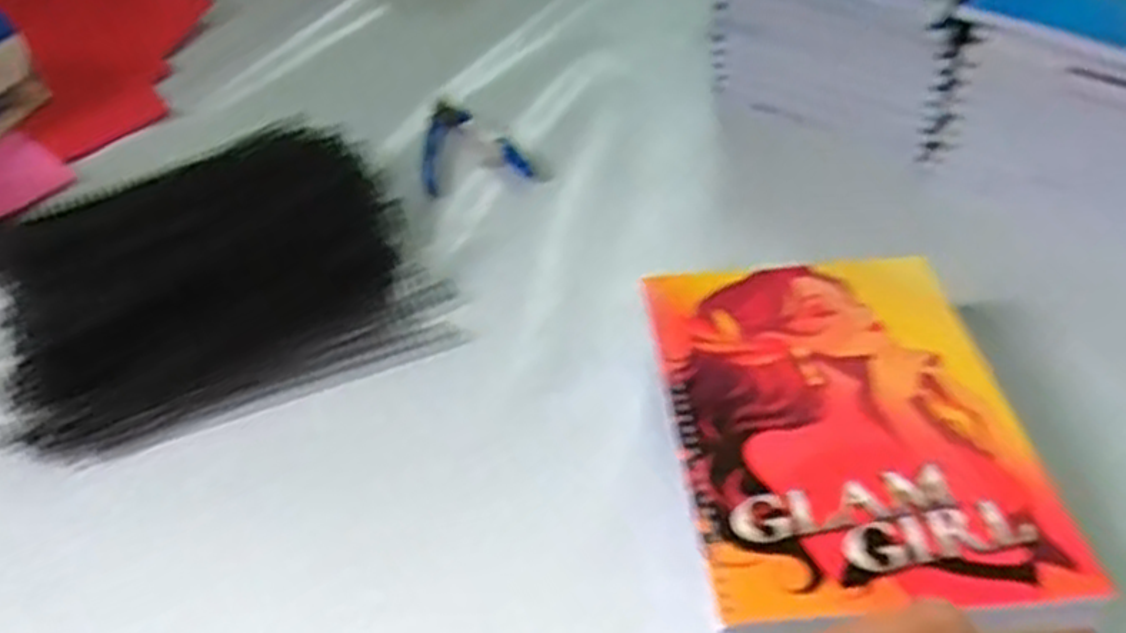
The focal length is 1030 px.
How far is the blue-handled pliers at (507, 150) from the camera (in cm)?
69.2
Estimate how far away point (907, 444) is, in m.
0.452
